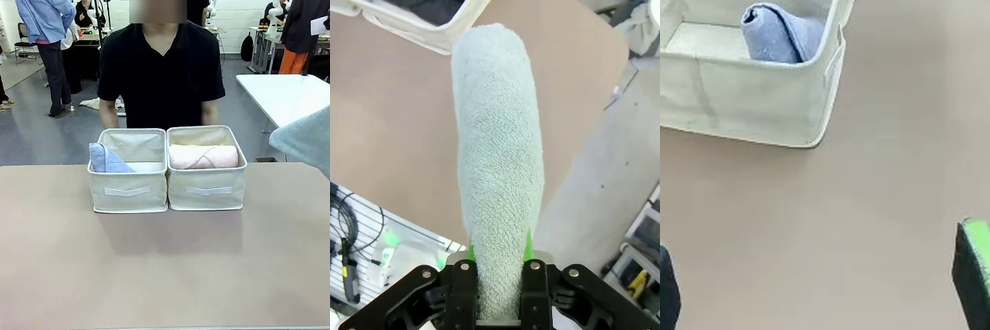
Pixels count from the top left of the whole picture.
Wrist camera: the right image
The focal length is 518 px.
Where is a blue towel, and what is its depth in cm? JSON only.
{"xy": [779, 30], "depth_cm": 56.0}
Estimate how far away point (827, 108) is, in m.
0.650
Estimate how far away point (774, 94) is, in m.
0.586
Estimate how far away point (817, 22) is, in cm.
71.9
